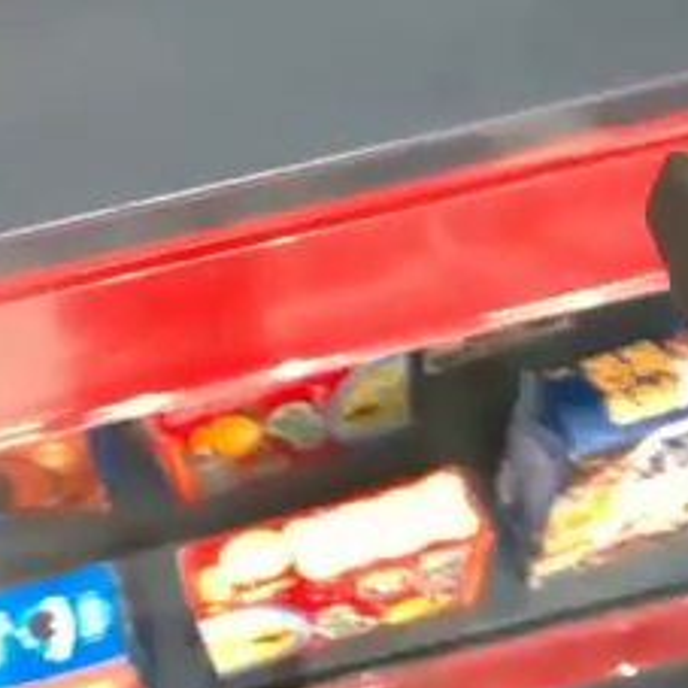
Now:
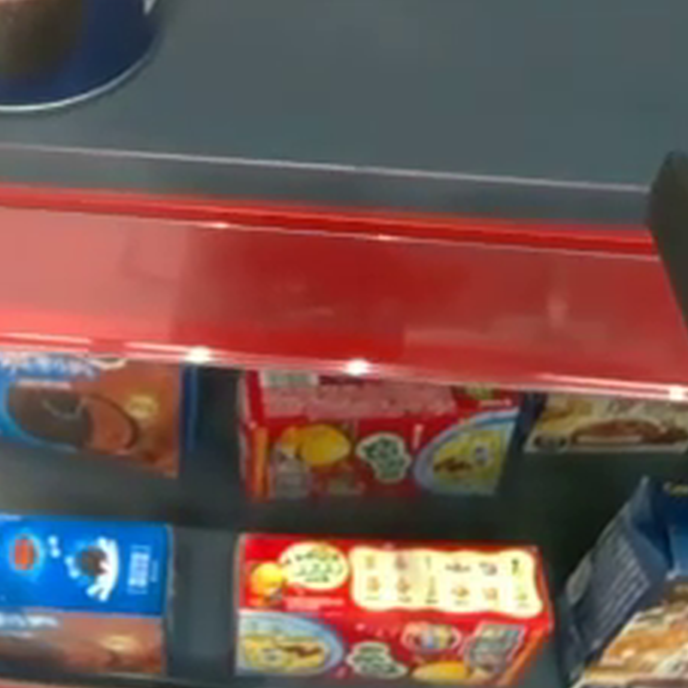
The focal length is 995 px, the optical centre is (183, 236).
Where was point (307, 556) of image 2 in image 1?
[246, 548]
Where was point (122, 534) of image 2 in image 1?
[66, 588]
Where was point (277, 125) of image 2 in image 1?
[30, 189]
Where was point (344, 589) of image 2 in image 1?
[290, 568]
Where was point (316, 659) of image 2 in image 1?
[288, 640]
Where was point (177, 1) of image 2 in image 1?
out of view
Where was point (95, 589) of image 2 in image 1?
[53, 651]
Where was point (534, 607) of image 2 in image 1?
[472, 523]
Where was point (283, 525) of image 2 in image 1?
[221, 521]
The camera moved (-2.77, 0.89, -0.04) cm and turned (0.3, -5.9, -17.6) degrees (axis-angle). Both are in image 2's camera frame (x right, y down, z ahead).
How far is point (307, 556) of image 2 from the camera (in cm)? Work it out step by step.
Same point in image 1: (246, 548)
Lens distortion: small
Without the rotation = (246, 548) rotated by (-0.3, 5.9, 17.6) degrees = (249, 576)
Parallax in x = 249 − 307 = -58 px
Pixels from centre = 249 − 183 = 66 px
Depth = (focal length × move right − pixels from centre × move ahead) / parallax = (995 × (-2.77) − 66 × (-0.04)) / (-58) = (-2756.15 − (-2.64)) / (-58) = -2753.51 / (-58) = 47.5 cm
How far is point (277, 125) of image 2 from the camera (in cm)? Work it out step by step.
Same point in image 1: (30, 189)
Lens distortion: small
Without the rotation = (30, 189) rotated by (-0.3, 5.9, 17.6) degrees = (152, 166)
Parallax in x = 152 − 277 = -125 px
Pixels from centre = 152 − 183 = -31 px
Depth = (focal length × move right − pixels from centre × move ahead) / parallax = (995 × (-2.77) − (-31) × (-0.04)) / (-125) = (-2756.15 − 1.24) / (-125) = -2757.39 / (-125) = 22.1 cm
